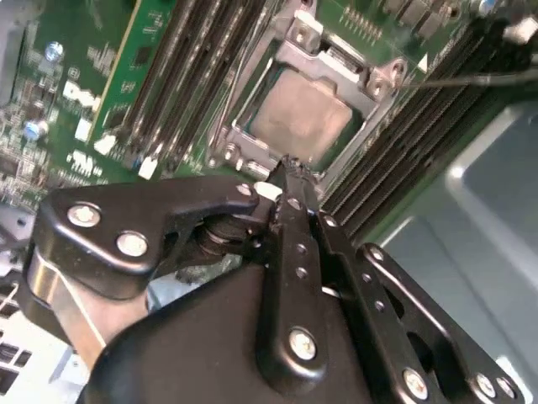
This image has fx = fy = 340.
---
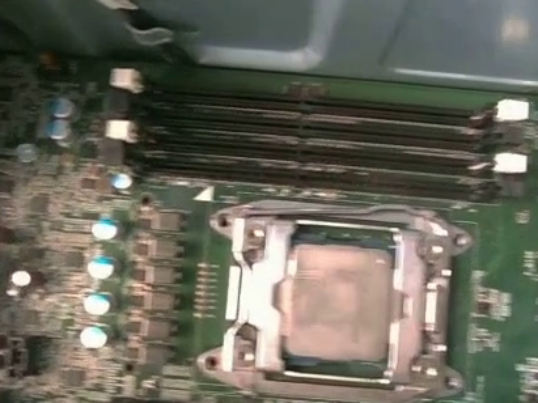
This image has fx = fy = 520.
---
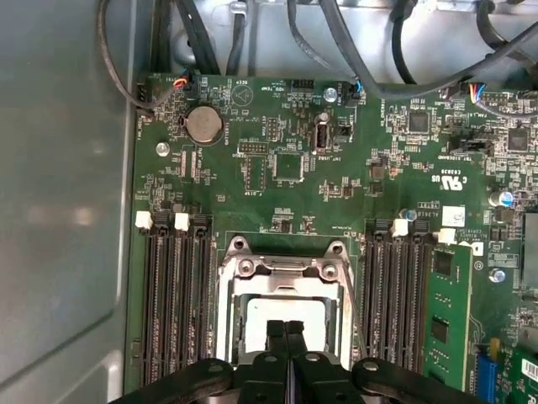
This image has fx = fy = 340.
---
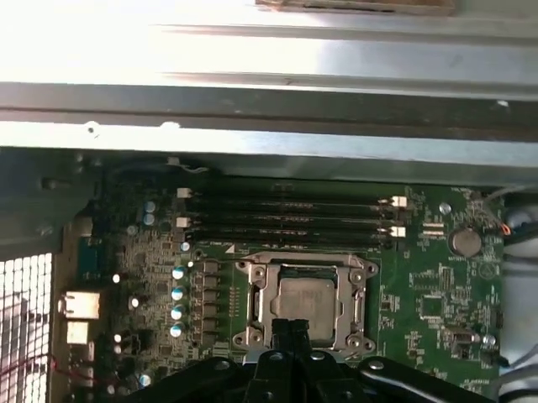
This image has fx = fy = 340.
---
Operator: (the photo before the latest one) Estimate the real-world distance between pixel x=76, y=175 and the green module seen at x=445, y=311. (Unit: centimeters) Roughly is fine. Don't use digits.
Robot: Nineteen centimetres
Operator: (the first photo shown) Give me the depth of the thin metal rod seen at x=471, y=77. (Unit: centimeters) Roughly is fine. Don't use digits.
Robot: Seventeen centimetres
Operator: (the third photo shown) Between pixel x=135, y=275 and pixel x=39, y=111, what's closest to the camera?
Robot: Pixel x=39, y=111
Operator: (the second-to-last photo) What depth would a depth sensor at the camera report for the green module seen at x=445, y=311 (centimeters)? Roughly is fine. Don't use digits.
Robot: Seventeen centimetres
